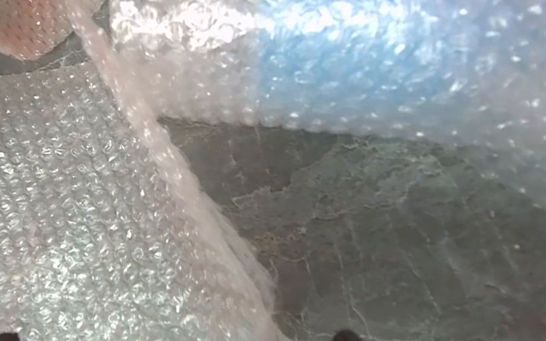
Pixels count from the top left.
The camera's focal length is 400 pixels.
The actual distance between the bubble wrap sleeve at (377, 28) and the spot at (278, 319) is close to 13 centimetres.
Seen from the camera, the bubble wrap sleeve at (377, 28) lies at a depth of 15 centimetres.
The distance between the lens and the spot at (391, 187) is 21 centimetres.
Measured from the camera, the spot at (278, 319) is 20 centimetres away.
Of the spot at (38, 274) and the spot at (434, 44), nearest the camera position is the spot at (434, 44).
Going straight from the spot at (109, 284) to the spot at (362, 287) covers 12 centimetres.
